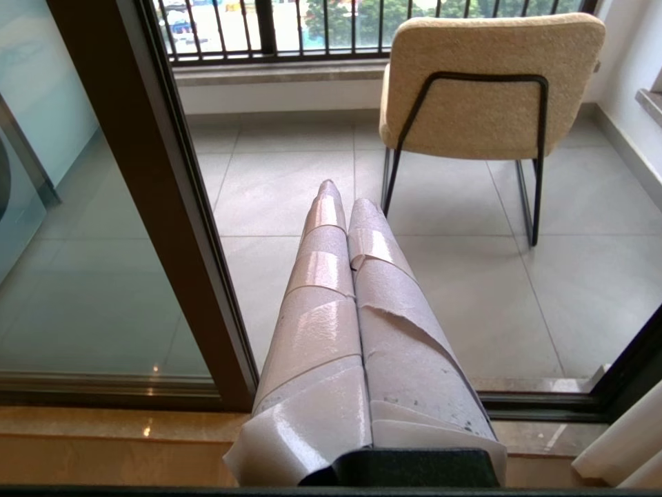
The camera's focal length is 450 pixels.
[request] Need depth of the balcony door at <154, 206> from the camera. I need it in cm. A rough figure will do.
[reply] 68 centimetres.
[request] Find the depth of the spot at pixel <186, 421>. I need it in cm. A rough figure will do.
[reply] 119 centimetres.
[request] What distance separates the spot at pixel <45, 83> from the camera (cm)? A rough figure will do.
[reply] 55 centimetres.
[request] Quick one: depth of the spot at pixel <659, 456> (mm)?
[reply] 806 millimetres.
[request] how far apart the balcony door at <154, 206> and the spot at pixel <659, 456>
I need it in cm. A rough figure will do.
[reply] 96 centimetres.
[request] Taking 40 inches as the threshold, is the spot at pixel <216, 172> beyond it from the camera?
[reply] Yes.
